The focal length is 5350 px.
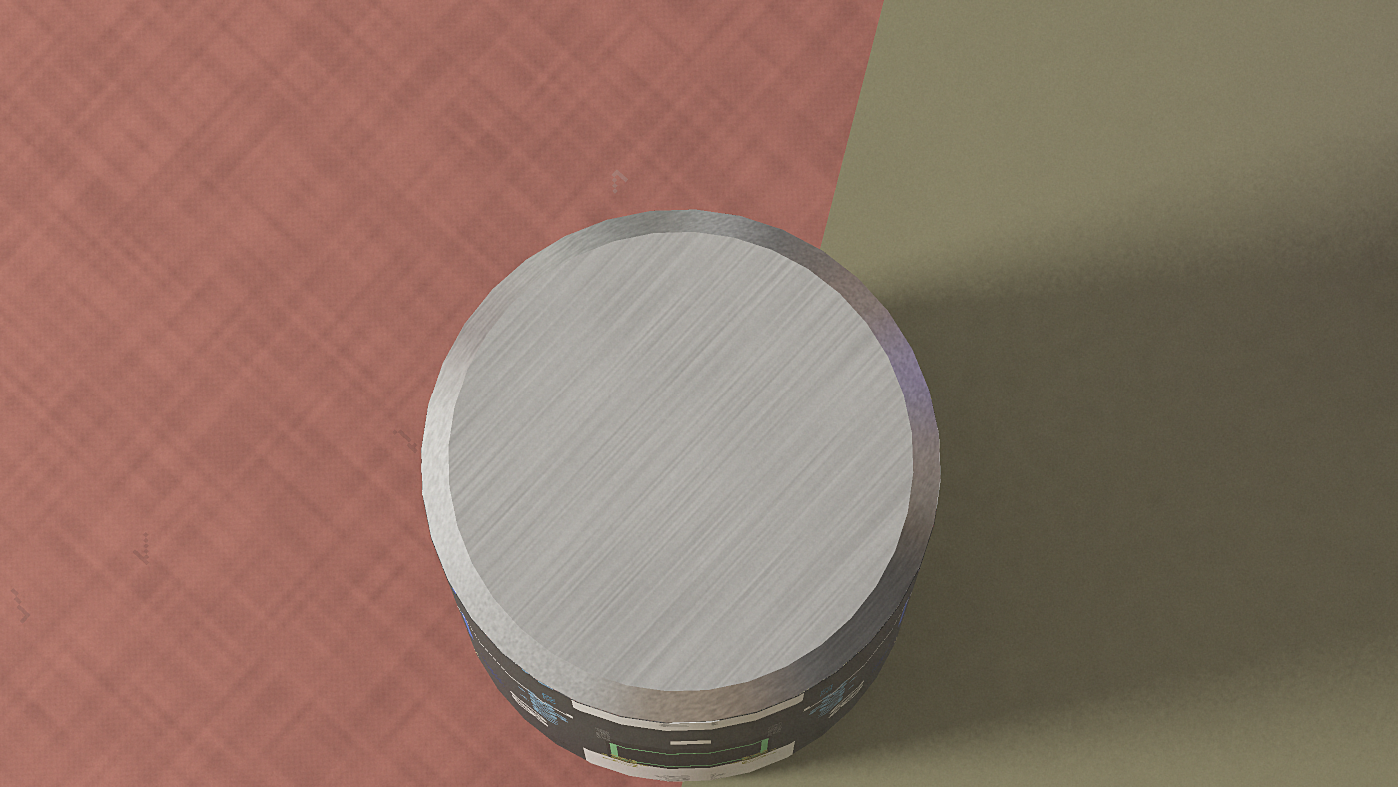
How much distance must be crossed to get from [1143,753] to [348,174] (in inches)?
6.33

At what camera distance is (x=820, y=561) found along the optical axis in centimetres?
75.7

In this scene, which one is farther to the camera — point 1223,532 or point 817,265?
point 1223,532

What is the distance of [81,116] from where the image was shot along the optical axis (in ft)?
2.887

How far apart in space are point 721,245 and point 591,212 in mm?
116

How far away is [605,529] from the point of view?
2.486 feet

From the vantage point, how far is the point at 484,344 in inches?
29.99

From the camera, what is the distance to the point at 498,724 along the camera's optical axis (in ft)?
2.836

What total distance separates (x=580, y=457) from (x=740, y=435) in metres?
0.023

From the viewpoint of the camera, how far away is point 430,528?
2.498ft

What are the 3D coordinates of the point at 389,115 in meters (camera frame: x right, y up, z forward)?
(-0.051, 0.046, 0.880)

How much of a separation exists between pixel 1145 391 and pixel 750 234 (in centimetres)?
12.7

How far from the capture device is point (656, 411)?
0.760 meters

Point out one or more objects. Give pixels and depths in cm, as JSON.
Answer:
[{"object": "can", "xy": [681, 490], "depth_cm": 75.8}]

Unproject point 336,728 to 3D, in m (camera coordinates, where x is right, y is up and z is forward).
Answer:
(-0.059, -0.054, 0.864)

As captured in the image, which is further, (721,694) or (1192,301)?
(1192,301)

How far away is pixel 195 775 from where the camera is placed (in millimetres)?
863

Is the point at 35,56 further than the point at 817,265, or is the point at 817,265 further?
the point at 35,56
